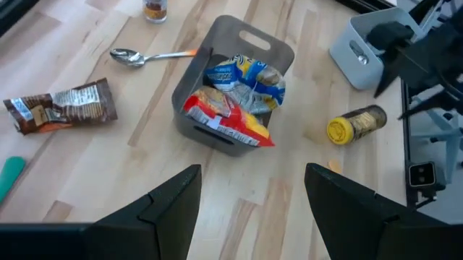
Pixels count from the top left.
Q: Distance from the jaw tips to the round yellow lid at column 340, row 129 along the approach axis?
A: 11.4 inches more.
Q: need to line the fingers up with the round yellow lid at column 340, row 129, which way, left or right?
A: My answer: right.
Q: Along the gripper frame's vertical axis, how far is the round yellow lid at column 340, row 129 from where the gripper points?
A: Shift 3.1 inches down.
